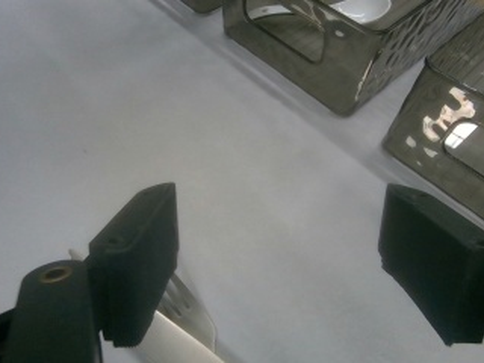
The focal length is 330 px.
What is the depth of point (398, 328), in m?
0.18
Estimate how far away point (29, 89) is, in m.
0.27
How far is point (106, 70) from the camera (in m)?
0.28
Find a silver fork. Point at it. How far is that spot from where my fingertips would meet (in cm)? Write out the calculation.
Where the fingertips would meet: pixel (274, 207), depth ≈ 11.2 cm
Silver fork: pixel (182, 307), depth ≈ 18.2 cm
Forward = object depth - fingertip depth = 18.2 - 11.2 = 7.0 cm
Right of the fingertips ≈ -4.6 cm
Down from the fingertips ≈ 6.1 cm
Distance = √(forward² + right² + down²) = √(7.0² + (-4.6)² + 6.1²) = 10.4 cm
